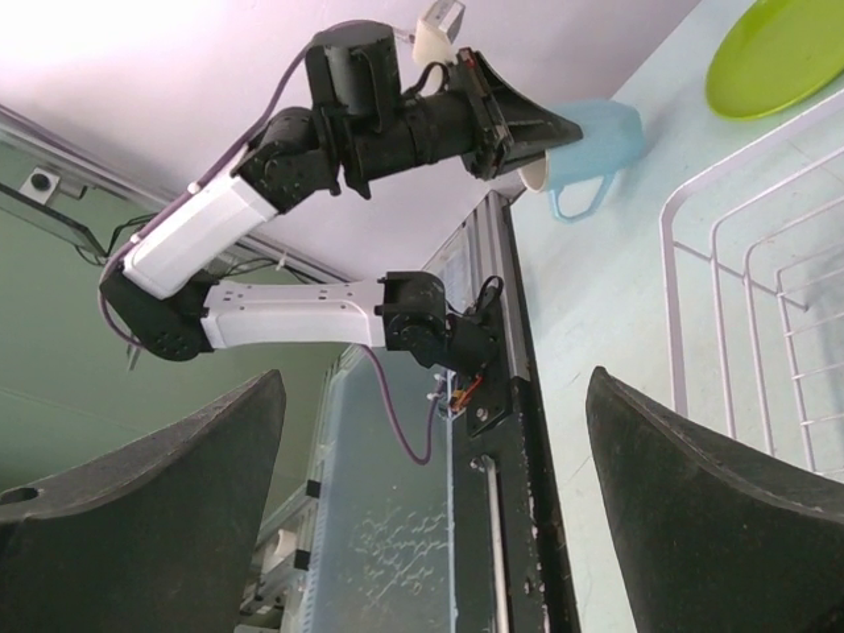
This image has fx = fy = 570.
Should the TCP slide left or right to align with the rack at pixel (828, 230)?
Answer: Right
How far ahead of the fingertips, in the direction they point, is the rack?
Answer: Roughly 20.5 centimeters
